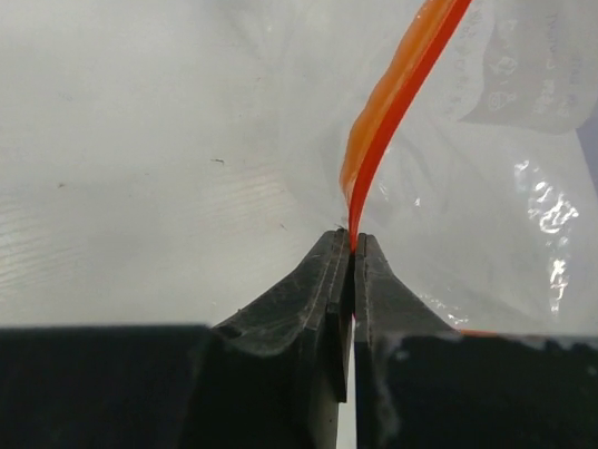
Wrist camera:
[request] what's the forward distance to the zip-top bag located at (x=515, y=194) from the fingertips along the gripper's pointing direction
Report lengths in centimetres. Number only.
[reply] 26
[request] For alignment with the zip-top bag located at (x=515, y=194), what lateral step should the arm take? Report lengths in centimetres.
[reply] right: 17
